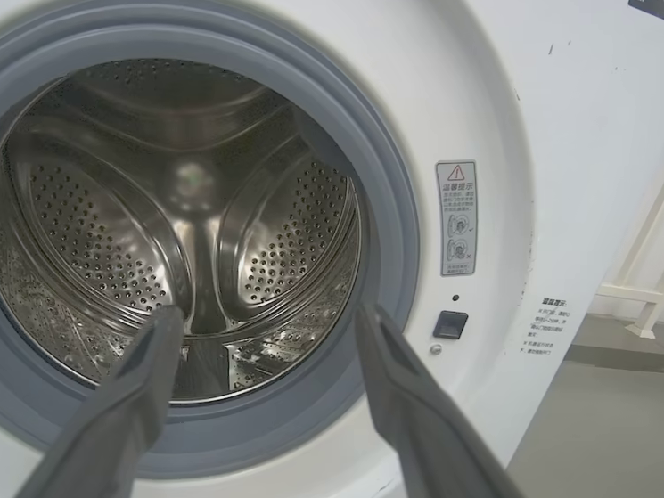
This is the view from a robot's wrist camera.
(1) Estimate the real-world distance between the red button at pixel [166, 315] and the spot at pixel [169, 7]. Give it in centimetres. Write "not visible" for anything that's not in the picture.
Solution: not visible
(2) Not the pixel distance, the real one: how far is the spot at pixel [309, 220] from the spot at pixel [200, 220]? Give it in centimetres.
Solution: 15.9 cm
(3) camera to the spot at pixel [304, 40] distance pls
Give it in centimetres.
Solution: 23.3 cm
